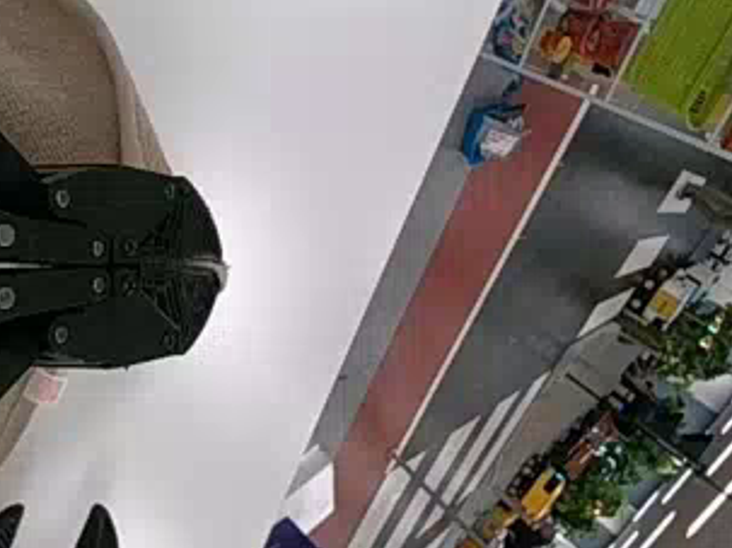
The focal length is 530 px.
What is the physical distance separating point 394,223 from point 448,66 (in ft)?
0.650

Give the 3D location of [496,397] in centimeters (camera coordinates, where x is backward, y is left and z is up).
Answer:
(-523.8, -132.6, -124.5)

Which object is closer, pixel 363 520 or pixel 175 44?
pixel 175 44

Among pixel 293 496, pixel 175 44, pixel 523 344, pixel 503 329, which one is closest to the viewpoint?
pixel 175 44

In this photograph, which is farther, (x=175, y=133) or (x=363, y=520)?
(x=363, y=520)

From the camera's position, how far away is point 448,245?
2710mm

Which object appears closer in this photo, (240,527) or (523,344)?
(240,527)

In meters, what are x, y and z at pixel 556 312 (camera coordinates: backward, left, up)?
(-5.120, -1.909, -0.384)

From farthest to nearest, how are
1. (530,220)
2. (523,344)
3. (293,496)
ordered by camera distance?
(523,344), (530,220), (293,496)

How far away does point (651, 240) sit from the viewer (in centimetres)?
655.5

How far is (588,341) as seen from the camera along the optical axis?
7114 millimetres

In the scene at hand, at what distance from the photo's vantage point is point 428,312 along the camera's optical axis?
301.3 centimetres

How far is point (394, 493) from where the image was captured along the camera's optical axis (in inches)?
180.74

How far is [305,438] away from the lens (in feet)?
2.698

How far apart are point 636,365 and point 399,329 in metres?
8.242

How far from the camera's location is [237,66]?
15.65 inches

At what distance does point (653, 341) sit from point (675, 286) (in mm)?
948

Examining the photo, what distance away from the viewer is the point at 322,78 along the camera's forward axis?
17.96 inches

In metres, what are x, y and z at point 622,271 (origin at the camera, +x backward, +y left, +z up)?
(-6.312, -3.190, 0.031)

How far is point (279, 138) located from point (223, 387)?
303 mm

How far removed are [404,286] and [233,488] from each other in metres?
1.848

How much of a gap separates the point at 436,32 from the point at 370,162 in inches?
5.79

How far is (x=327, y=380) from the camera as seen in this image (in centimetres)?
76.9
